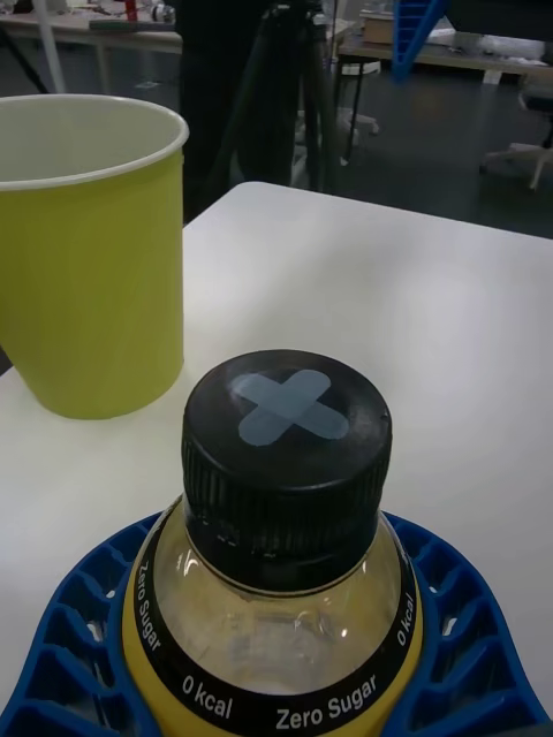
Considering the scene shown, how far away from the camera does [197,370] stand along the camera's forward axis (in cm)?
47.7

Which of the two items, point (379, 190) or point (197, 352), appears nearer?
point (197, 352)

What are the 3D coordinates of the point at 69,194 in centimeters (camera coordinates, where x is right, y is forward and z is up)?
(-12.1, 26.6, 10.5)

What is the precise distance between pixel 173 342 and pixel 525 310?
1.468 feet

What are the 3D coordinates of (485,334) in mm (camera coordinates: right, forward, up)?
(252, 539, 44)

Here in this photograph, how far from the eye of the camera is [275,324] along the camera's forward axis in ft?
1.769

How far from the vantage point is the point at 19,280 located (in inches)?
11.90

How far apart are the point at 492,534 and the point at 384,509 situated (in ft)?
0.276

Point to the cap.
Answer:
[286,443]

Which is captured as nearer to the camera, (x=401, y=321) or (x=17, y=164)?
(x=17, y=164)

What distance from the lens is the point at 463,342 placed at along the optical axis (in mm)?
526

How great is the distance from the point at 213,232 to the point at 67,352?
407 millimetres

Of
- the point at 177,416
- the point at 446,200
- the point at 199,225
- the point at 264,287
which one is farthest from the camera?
the point at 446,200

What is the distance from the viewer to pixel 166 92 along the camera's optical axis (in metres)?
4.176

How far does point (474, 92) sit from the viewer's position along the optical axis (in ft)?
15.522

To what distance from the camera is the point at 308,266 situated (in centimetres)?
64.1

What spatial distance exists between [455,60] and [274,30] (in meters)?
1.397

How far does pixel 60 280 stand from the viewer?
0.308 m
